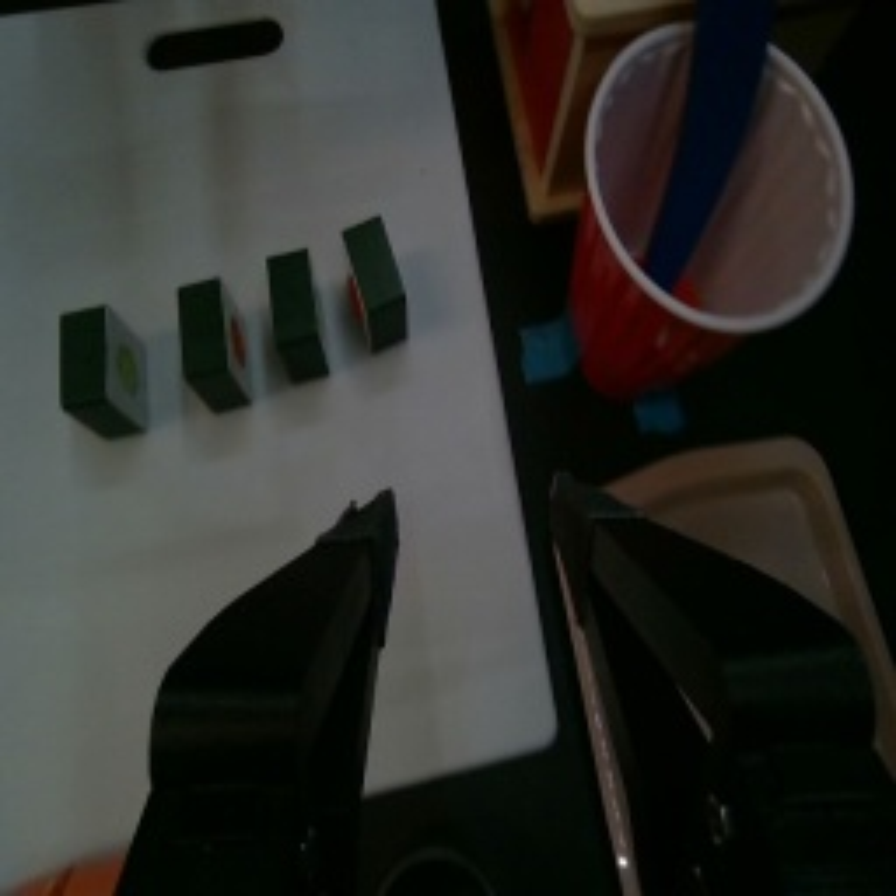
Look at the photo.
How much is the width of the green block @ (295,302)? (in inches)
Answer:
0.8 inches
